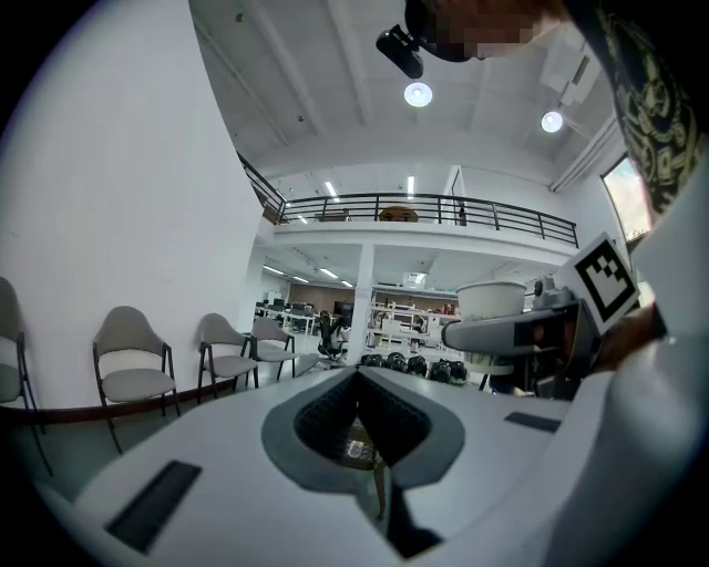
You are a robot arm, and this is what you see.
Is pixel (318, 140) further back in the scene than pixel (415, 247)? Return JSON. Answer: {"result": true}
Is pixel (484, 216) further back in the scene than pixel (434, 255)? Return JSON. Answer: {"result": false}
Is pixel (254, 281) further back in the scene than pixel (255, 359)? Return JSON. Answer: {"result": true}
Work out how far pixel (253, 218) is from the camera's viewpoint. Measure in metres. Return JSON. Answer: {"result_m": 1.61}
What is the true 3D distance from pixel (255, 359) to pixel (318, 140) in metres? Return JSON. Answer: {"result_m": 5.82}
